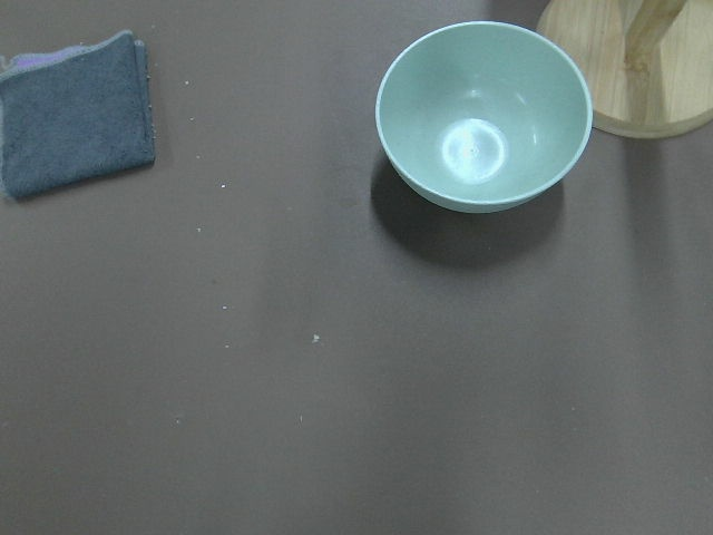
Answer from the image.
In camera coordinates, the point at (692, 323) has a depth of 12.9 in.
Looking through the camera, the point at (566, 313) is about 13.3 in away.
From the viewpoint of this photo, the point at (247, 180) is 15.4 in away.
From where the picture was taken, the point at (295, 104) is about 16.0 in away.
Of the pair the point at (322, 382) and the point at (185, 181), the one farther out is the point at (185, 181).
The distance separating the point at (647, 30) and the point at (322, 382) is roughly 12.9 in.
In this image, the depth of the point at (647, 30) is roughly 14.0 in.
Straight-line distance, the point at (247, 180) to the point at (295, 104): 2.9 in.
